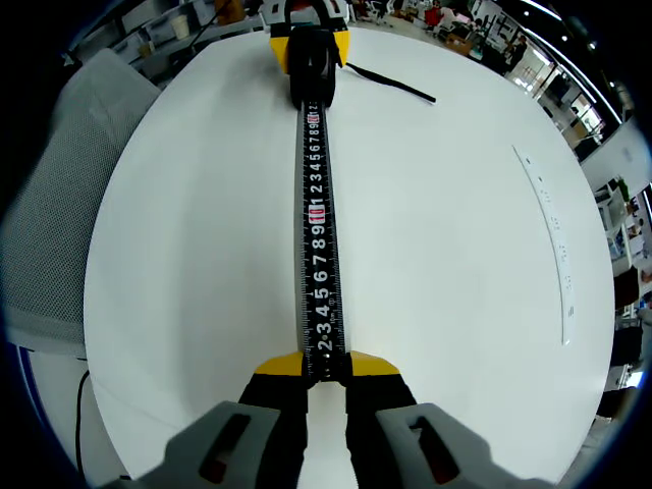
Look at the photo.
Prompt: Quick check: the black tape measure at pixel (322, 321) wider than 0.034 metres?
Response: No

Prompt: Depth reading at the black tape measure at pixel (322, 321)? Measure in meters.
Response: 0.116 metres

